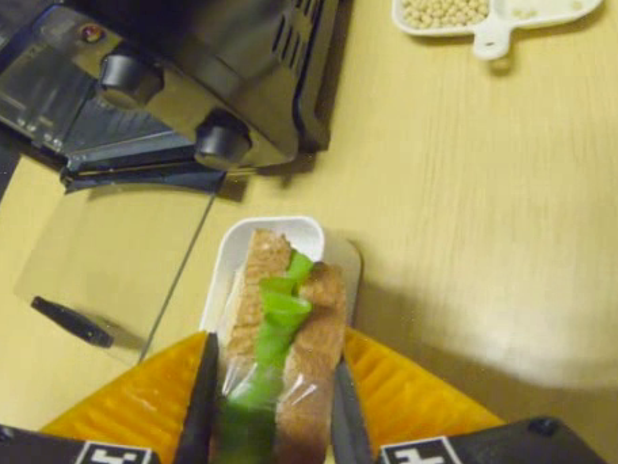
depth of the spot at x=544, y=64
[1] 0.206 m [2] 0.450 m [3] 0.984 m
[1]

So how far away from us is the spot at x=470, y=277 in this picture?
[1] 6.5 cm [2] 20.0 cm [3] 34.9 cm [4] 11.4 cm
[2]

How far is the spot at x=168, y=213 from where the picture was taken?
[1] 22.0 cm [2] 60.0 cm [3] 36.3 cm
[3]

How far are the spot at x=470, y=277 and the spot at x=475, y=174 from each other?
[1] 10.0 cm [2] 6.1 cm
[2]

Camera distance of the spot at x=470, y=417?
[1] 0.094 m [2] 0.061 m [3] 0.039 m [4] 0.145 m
[1]

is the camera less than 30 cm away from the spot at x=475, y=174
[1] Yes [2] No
[1]

